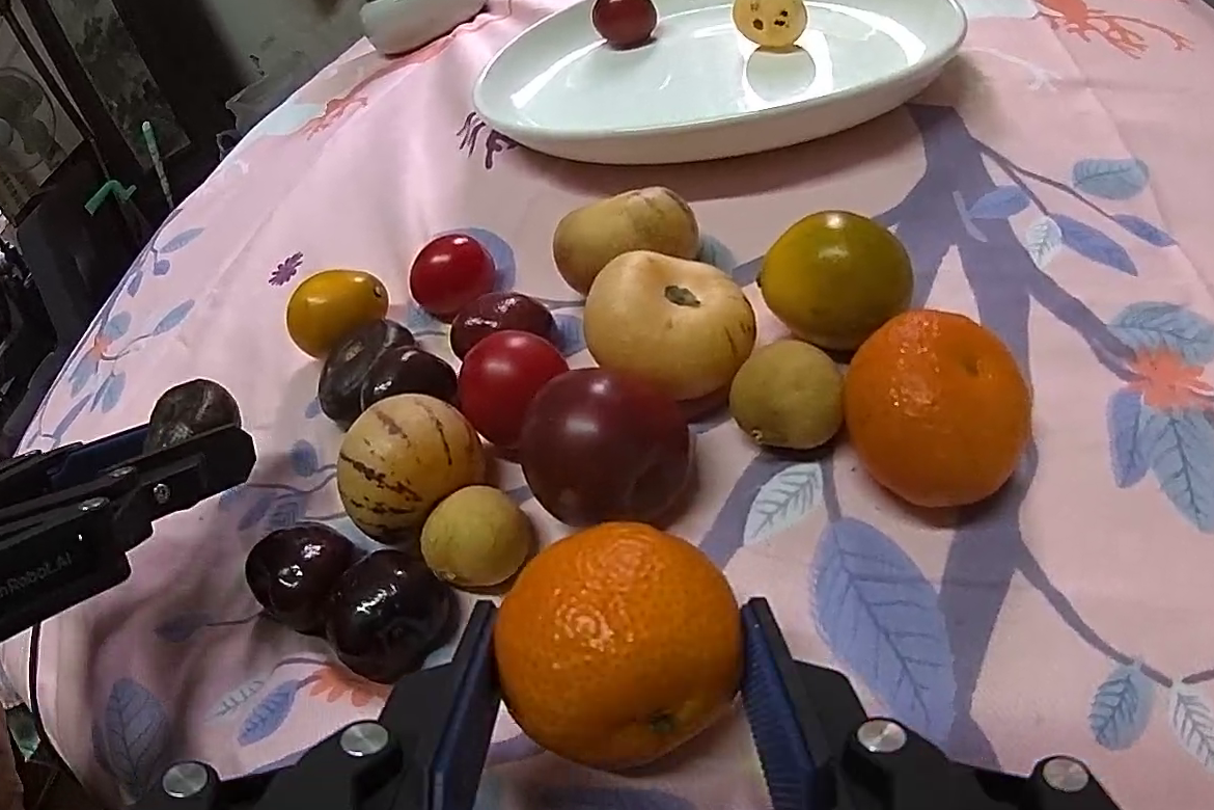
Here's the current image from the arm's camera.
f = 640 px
To get the plate at pixel (694, 92) onto the mandarin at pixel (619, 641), is the required image direction down or up?
Answer: down
In comparison to the mandarin, how is the little red fruit at pixel (625, 18) placed relative to the camera: farther or closer?
Answer: farther
Does the mandarin have a width larger than 0.02 metres?
Answer: yes
With the little red fruit at pixel (625, 18) as the fixed target, is the mandarin moved down or up in the image?
Answer: up
